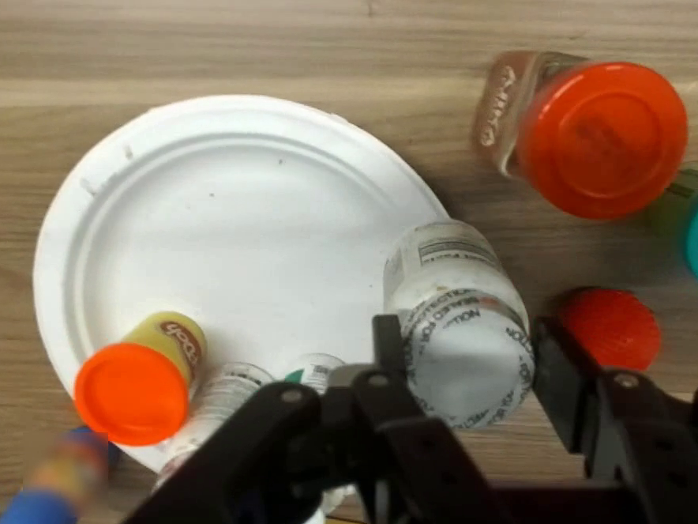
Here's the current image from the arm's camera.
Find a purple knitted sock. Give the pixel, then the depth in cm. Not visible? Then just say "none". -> none
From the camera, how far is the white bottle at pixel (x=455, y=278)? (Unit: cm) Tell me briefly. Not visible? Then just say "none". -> Approximately 17.0 centimeters.
